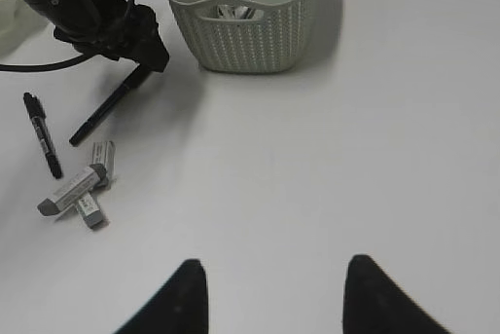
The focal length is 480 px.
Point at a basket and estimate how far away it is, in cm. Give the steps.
Position in the image: (267, 42)
Endpoints: (178, 25), (311, 25)
Size in pixels = 311 - 178 = 133 px
True size: about 13.9 cm
Distance from the camera = focal length * true size / size in pixels = 480 * 13.9 / 133 = 50.2 cm
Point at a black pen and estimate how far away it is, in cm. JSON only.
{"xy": [37, 114], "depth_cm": 51.3}
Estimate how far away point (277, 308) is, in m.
0.364
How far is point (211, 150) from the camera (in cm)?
47.1
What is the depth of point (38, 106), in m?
0.524
